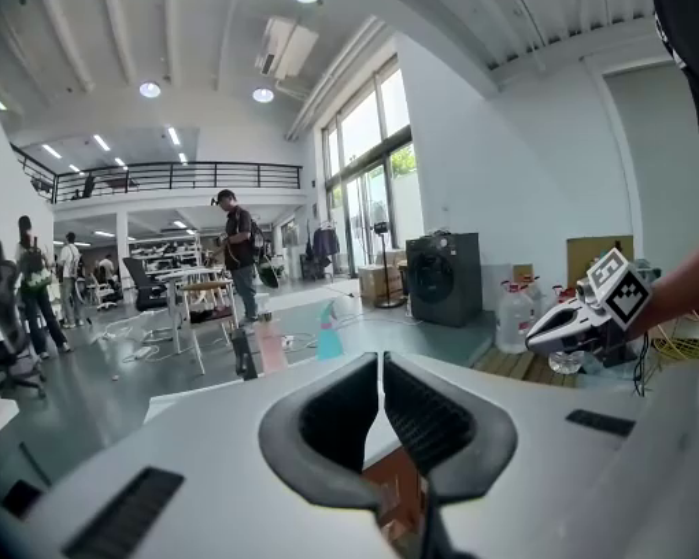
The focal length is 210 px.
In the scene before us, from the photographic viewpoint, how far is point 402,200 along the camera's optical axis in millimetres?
3575

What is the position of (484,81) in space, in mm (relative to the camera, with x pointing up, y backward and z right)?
(2036, -1275, 1348)

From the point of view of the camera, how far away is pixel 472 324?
1897 millimetres

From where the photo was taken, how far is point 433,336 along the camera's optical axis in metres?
1.840

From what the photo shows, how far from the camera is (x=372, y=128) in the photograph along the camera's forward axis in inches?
150.32

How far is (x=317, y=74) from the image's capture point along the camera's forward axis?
4052 millimetres

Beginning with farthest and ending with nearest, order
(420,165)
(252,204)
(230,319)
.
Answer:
(252,204)
(420,165)
(230,319)

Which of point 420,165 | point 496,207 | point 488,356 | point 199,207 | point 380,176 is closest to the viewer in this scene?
point 488,356

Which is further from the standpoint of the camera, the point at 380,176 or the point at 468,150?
the point at 380,176

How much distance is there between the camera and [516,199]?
1688 mm

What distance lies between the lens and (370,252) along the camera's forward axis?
464.0 centimetres

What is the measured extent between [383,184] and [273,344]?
4.025 metres

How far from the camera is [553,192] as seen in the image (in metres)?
1.341

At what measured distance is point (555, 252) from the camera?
1.467 metres

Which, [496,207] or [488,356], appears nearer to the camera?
[488,356]

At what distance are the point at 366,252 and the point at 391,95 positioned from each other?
3506 millimetres

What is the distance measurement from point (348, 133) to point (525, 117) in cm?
436.6

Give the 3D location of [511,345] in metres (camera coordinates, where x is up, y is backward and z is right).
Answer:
(-0.586, -1.364, 1.280)

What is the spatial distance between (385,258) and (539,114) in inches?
102.22

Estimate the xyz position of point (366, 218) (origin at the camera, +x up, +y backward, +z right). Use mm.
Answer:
(1389, -4571, 374)

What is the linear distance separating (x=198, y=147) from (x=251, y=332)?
20.218 feet

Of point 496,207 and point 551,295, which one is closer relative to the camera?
point 551,295

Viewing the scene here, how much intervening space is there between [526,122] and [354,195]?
3.935 m
